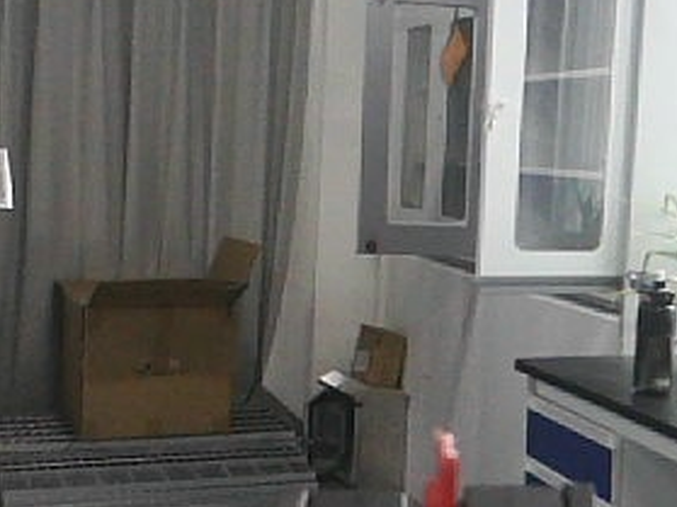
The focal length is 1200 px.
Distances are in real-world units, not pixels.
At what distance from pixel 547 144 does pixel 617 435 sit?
69.9 centimetres

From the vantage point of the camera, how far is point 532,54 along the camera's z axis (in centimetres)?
255.2

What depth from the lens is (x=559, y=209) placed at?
262.0 centimetres

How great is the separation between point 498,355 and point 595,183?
2.736 feet

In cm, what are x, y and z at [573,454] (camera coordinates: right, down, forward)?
(47.1, 40.4, 236.7)

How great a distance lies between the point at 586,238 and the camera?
265.2 centimetres

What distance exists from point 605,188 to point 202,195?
2041 millimetres

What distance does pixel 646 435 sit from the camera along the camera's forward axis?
2.090 m

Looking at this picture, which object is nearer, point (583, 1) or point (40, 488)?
point (583, 1)

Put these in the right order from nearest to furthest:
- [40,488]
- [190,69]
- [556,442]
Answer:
[556,442] < [40,488] < [190,69]

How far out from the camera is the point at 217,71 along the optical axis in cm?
433.6

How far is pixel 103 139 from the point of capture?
14.000 feet

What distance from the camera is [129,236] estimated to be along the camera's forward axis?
14.242 ft

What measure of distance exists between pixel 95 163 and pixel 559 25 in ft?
7.075

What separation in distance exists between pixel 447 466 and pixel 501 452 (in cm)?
330.4

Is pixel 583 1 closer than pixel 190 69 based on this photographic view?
Yes

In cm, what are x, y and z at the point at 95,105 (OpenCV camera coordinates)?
(-83.6, -51.3, 424.4)

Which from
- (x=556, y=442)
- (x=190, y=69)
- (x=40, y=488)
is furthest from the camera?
(x=190, y=69)

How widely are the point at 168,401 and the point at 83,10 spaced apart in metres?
1.382

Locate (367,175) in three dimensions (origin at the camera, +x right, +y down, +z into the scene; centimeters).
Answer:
(8.3, -22.0, 338.9)

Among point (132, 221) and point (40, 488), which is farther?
point (132, 221)

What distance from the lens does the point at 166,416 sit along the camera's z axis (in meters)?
3.854

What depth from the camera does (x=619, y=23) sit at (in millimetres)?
2623
